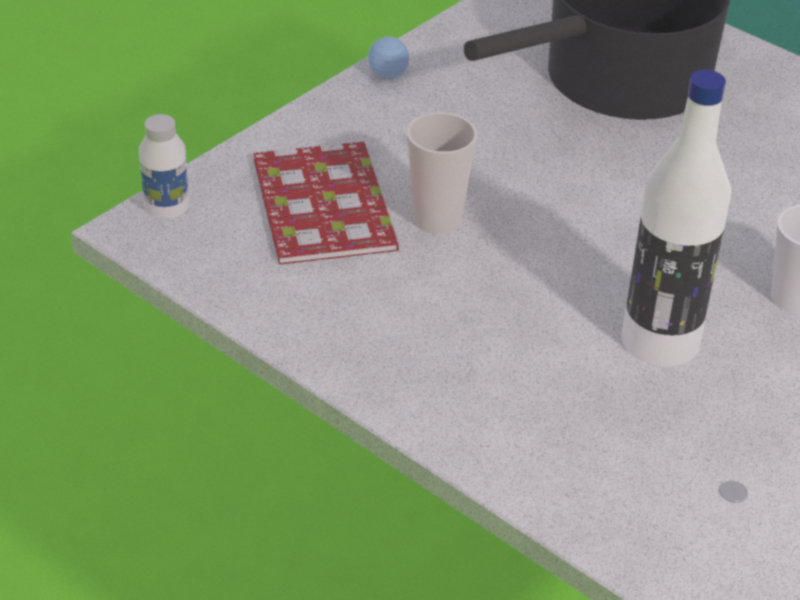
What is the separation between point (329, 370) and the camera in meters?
1.540

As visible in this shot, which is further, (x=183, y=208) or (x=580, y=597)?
(x=580, y=597)

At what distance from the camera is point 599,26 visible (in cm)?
179.6

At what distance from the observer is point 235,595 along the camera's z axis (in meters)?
2.160

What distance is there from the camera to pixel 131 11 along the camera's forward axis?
10.595 feet

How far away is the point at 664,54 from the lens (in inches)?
70.93

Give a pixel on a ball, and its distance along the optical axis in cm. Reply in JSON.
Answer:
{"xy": [388, 57], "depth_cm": 187.5}

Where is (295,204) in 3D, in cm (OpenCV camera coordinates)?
(-10.9, -10.0, 171.2)

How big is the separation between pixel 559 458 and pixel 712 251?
23.2 centimetres

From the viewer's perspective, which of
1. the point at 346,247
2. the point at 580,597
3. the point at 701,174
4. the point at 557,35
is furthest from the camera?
the point at 580,597

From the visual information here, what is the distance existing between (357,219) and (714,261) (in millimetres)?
393

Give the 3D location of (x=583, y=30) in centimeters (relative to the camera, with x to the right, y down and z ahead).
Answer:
(20.3, -29.8, 180.7)

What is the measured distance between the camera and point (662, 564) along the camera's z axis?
54.20 inches

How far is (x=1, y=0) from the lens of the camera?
324.6 centimetres

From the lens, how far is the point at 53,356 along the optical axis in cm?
249.0

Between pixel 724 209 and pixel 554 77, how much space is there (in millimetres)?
499

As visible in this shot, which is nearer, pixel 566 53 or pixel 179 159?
pixel 179 159

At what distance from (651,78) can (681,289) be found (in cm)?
40.7

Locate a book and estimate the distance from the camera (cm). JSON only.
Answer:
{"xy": [324, 203], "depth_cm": 171.5}
